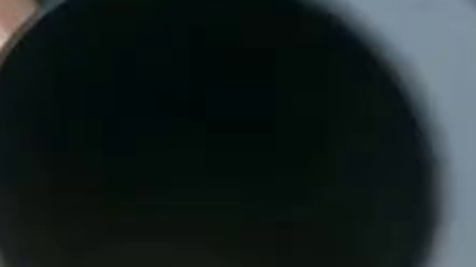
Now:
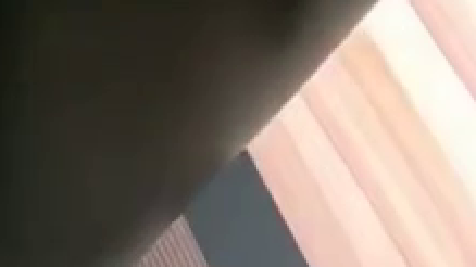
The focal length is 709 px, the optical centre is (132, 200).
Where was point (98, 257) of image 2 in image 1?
out of view
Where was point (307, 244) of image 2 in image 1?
out of view
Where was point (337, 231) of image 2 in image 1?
out of view
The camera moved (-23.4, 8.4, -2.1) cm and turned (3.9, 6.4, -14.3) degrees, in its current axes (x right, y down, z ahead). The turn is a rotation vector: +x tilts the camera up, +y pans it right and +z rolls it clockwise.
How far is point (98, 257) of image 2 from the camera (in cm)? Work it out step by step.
Match in image 1: out of view, so can't triangulate
Depth: about 9.9 cm
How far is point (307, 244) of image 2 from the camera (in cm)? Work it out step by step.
Match in image 1: out of view, so can't triangulate
Depth: about 18.2 cm
